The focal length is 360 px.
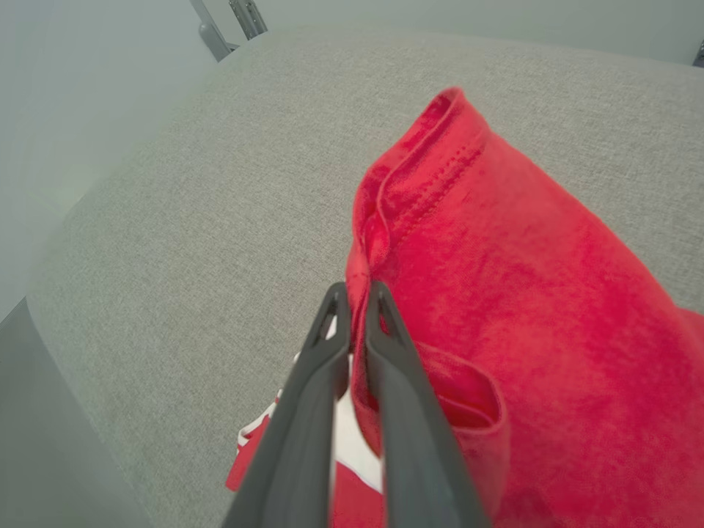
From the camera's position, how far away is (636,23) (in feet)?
1.594

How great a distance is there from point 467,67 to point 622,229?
0.205 m

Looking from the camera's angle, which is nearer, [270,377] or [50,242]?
[270,377]

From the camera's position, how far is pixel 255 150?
0.348 meters

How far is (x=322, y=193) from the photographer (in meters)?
0.292

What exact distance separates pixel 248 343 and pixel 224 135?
0.243 meters

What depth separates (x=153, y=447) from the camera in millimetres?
252

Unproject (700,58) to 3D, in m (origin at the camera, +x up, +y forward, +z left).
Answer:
(0.276, 0.467, -0.468)

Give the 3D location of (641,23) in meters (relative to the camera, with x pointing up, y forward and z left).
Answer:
(0.329, 0.481, -0.396)

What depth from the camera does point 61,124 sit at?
0.720 m

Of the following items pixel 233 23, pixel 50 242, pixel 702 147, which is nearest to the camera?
pixel 702 147

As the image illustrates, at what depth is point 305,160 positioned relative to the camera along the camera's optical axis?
318 millimetres

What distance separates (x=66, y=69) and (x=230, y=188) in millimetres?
674

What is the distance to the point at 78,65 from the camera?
2.331ft

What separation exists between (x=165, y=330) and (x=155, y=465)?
0.096m

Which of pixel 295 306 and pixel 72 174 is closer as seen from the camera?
pixel 295 306

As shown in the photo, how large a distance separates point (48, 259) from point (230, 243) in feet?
0.889

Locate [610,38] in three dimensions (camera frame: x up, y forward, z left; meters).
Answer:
(0.330, 0.519, -0.378)

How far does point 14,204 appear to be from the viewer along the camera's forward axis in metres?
0.685

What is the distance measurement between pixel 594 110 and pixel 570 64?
7.1 cm

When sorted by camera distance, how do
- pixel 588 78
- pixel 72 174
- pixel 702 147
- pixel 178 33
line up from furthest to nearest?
pixel 178 33 → pixel 72 174 → pixel 588 78 → pixel 702 147

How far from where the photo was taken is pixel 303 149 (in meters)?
0.326

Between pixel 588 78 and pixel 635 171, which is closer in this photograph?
pixel 635 171
